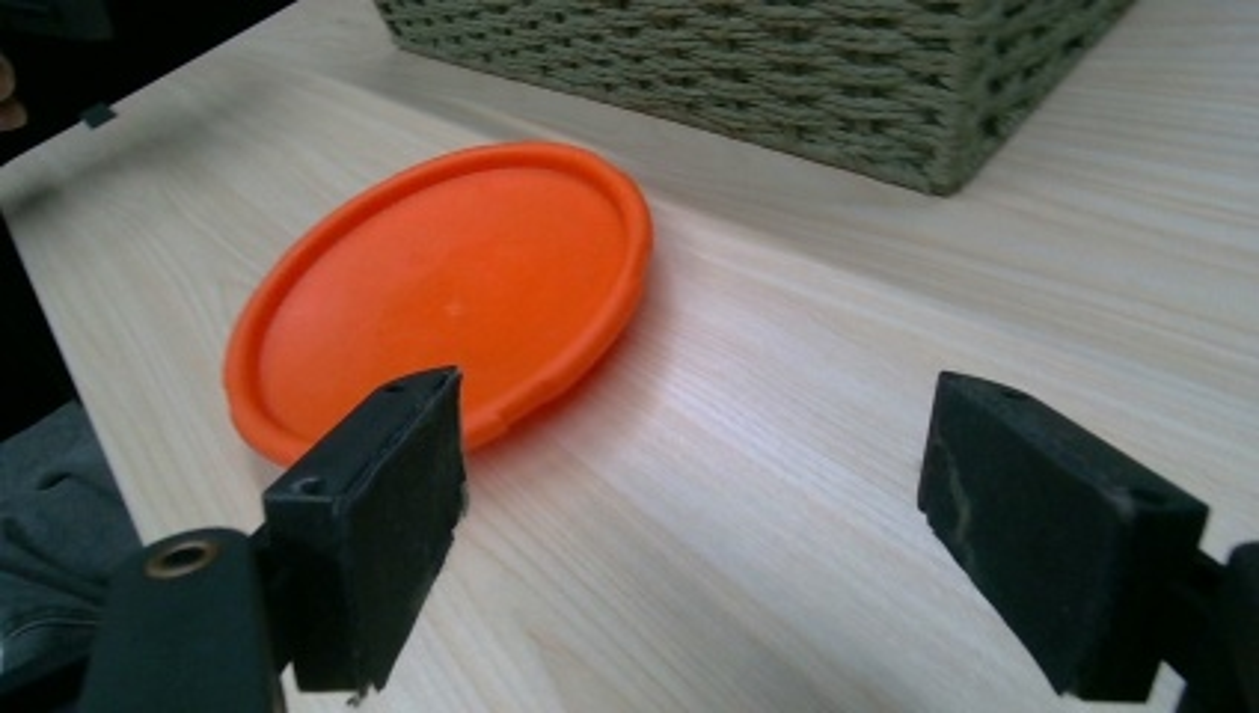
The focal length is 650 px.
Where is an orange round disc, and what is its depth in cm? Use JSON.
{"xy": [470, 271], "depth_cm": 23.1}
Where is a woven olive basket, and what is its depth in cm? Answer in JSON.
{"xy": [886, 87], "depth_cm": 19.5}
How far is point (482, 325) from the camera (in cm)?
21.3
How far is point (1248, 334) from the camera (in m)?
0.151
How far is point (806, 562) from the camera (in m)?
0.145
